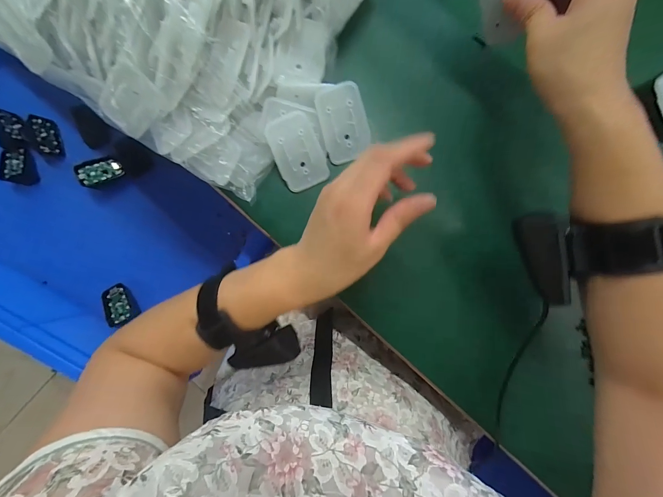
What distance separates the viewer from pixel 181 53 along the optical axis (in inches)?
9.80

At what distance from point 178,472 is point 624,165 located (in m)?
0.310

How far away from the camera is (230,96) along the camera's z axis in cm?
27.1

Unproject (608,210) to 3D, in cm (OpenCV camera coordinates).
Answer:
(18.2, -2.5, 20.3)

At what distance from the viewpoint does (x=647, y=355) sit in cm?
19.5

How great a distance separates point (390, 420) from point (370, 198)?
0.235m

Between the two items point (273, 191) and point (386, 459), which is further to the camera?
point (273, 191)

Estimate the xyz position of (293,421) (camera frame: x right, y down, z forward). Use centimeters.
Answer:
(-2.7, 12.1, 21.7)

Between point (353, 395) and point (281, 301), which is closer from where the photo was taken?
point (281, 301)

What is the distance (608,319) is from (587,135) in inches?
4.94

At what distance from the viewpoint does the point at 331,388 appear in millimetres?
327

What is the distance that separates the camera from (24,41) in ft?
0.844

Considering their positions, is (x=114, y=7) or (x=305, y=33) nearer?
(x=114, y=7)

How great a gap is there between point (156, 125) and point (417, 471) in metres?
0.361

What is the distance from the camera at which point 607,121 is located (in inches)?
7.57

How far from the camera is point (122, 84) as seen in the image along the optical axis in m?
0.264

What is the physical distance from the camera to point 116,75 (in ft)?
0.856

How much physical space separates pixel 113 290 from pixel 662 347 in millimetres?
667

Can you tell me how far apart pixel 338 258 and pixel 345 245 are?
0.011 meters

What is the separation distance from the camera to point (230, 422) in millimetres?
202

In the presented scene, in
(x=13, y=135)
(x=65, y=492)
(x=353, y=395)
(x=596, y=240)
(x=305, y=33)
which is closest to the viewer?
(x=65, y=492)

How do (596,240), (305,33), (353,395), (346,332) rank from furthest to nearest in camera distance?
(346,332) > (353,395) > (305,33) > (596,240)

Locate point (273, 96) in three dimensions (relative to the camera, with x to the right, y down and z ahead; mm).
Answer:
(-54, -140, 284)
